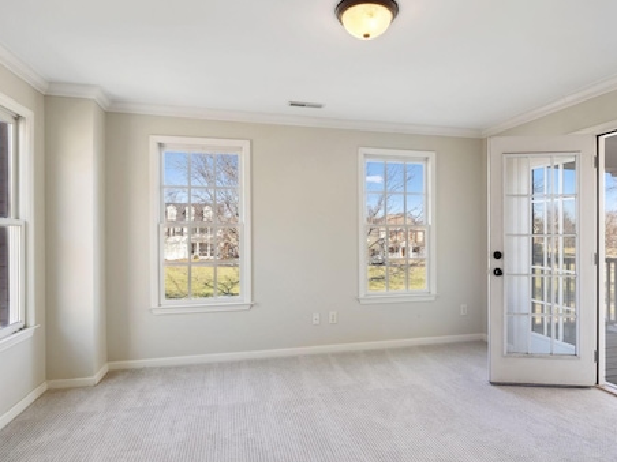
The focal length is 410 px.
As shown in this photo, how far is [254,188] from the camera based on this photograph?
13.7ft

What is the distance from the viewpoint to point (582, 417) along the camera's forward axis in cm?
267

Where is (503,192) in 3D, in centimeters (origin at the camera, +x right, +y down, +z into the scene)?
(167, -33, 336)

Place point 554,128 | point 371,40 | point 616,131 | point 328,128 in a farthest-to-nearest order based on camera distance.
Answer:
point 328,128
point 554,128
point 616,131
point 371,40

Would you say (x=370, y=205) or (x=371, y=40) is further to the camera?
(x=370, y=205)

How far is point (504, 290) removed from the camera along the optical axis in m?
3.37

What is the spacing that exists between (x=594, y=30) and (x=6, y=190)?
4047 mm

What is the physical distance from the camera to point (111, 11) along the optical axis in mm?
2301

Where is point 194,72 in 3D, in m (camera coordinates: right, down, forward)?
(-0.84, -1.19, 3.13)

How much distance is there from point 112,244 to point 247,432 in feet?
7.40

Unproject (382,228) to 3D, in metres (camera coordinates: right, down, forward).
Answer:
(0.85, -0.03, 4.53)

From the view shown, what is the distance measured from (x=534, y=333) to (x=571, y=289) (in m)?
0.48

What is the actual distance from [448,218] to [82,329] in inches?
149

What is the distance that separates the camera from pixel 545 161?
131 inches

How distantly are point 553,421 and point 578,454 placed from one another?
0.41 metres

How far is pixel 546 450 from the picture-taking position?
2274 millimetres

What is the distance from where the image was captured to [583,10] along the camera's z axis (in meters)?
2.08

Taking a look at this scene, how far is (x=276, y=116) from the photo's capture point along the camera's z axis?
415 centimetres

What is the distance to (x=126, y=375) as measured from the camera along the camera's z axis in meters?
3.77

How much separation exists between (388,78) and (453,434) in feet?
8.47

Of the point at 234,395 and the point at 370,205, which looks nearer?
the point at 234,395

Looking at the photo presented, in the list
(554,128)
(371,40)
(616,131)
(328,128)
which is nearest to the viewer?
(371,40)

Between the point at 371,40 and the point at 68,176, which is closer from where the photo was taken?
the point at 371,40
